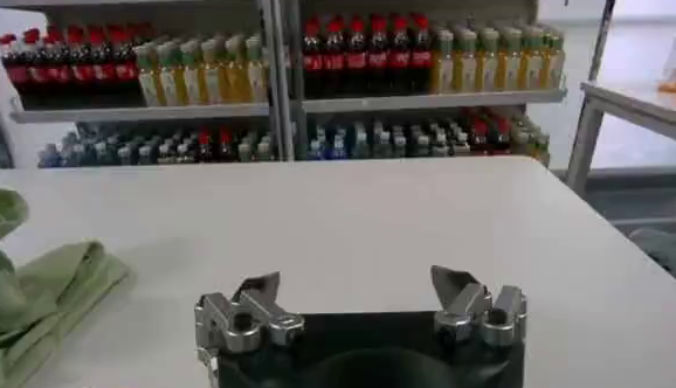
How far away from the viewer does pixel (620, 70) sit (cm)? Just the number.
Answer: 184.7
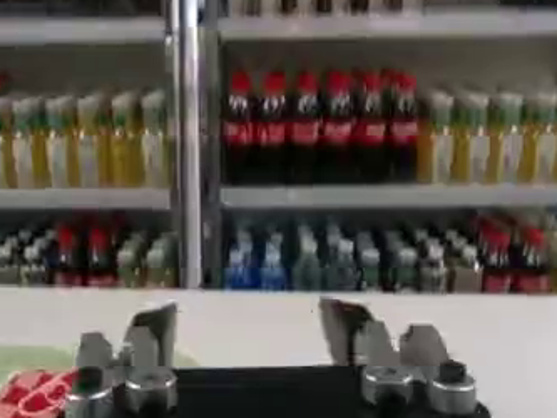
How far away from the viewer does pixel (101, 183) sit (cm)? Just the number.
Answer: 121.8
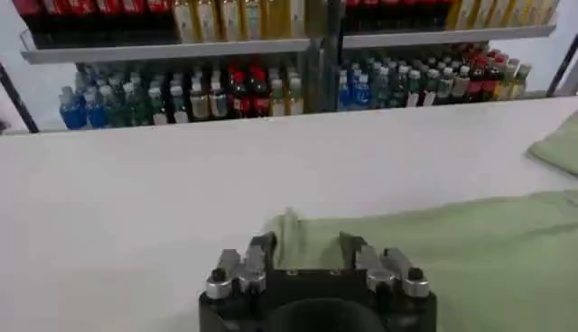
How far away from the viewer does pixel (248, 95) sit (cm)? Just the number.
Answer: 110.3
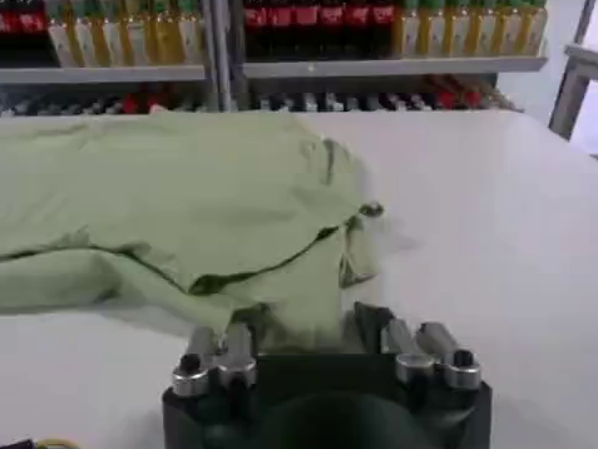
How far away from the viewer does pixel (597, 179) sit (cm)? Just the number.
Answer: 38.0
